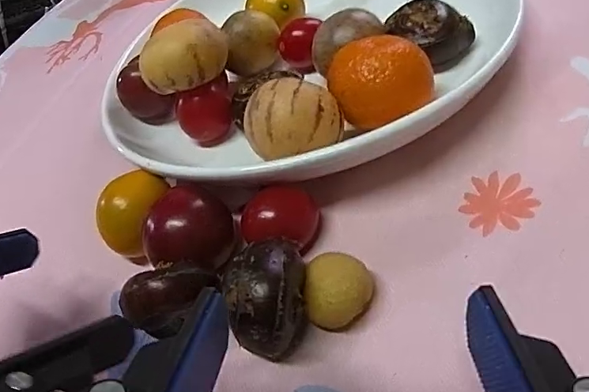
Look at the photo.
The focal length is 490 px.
Query: check: width of the small yellow fruit near (337, 280) < 5 centimeters? Reply YES or NO.
Result: YES
Query: Let's figure out how wide the larger tan fruit near (292, 116) is. Round it. Tell me briefly.
Result: Around 4 centimeters, I'd say.
Query: Camera-to-small yellow fruit near (337, 280) range? Round it. Tell me briefly.
Result: Its depth is about 17 centimeters.
Query: Tell me the distance from the camera to the larger tan fruit near (292, 116). Round it. Tell me briefly.
Result: The larger tan fruit near (292, 116) sits about 18 centimeters away.
